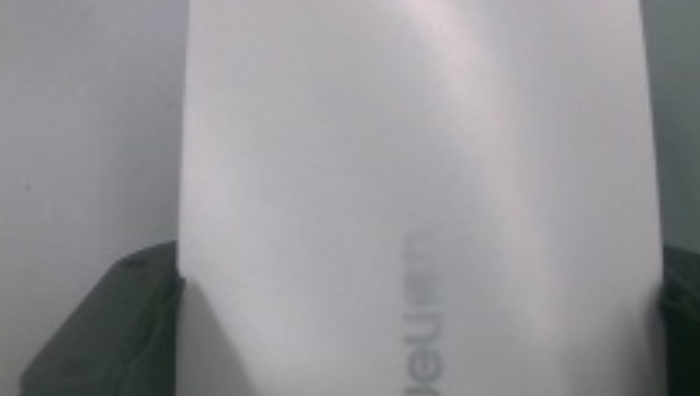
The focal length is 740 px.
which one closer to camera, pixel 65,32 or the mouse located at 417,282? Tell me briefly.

Closer: the mouse located at 417,282

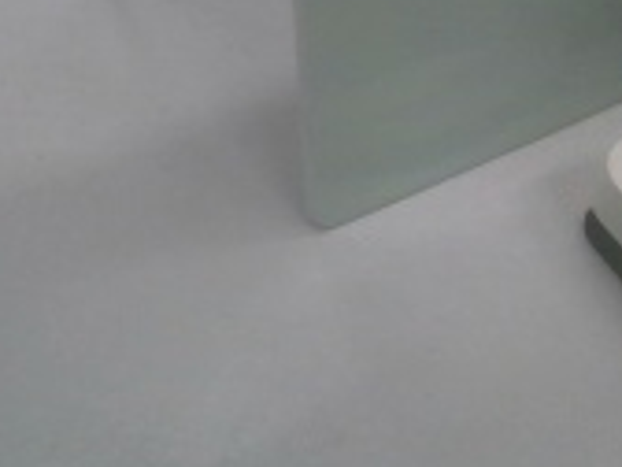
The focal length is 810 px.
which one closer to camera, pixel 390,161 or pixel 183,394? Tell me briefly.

Closer: pixel 183,394

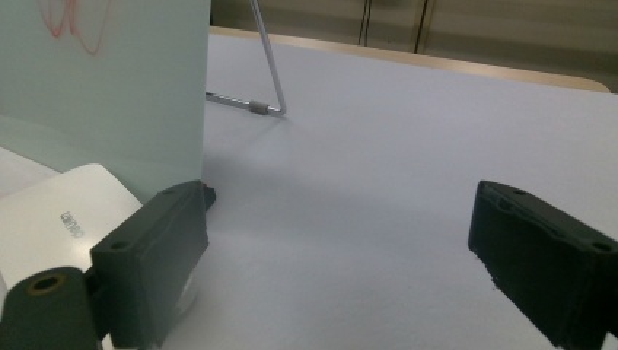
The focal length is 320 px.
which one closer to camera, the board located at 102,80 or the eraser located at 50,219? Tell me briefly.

Closer: the eraser

